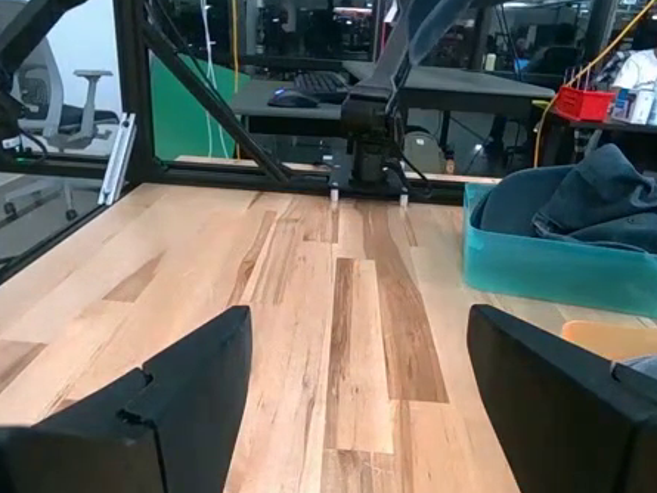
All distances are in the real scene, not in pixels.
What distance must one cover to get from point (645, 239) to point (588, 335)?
0.247 metres

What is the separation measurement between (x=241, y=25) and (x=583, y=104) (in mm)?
2204

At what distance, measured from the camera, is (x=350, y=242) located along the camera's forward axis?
60.0 cm

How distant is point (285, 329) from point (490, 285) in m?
0.222

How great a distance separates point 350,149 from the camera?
769mm

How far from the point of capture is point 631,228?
51.2 centimetres

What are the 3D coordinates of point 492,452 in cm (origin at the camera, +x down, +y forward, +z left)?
(13.2, 30.9, -10.5)

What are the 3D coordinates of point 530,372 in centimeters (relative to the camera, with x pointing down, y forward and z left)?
(2.1, 8.1, -3.4)

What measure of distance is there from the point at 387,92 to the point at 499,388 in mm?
662

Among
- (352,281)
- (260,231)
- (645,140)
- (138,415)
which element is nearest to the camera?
(138,415)

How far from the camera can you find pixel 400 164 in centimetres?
81.2

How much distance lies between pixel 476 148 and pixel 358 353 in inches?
140.37

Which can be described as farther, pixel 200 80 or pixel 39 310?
pixel 200 80

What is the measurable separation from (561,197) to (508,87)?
2.611ft

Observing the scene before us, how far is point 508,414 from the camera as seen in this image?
0.089 metres

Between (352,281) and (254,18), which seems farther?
(254,18)

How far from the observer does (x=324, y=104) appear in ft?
4.047

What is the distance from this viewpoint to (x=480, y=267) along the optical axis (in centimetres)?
49.1

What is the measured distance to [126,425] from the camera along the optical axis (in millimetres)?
57

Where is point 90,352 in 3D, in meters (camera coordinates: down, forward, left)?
(0.083, 0.375, 0.187)

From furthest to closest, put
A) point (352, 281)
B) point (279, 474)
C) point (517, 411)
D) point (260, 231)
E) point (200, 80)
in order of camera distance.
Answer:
point (200, 80), point (260, 231), point (352, 281), point (279, 474), point (517, 411)

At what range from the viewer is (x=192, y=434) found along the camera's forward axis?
0.227ft
